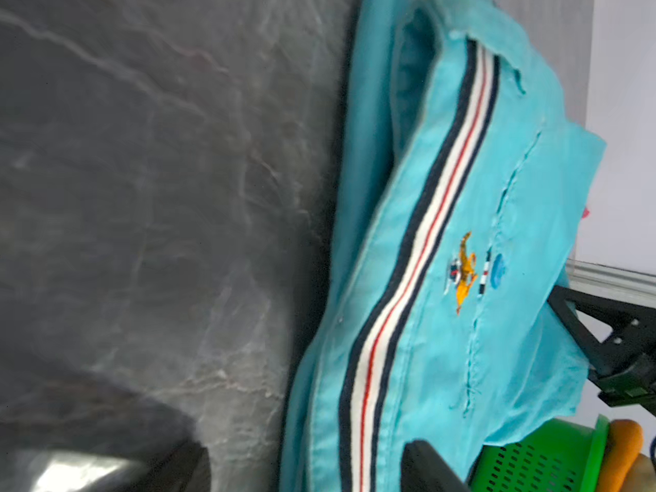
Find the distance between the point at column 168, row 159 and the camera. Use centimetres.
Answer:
7.1
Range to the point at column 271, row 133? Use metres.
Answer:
0.091
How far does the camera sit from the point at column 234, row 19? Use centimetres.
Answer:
7.7
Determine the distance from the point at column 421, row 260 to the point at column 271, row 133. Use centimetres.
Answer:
6.0
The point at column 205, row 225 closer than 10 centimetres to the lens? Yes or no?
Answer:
Yes
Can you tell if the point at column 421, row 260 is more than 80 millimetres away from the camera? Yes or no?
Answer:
Yes
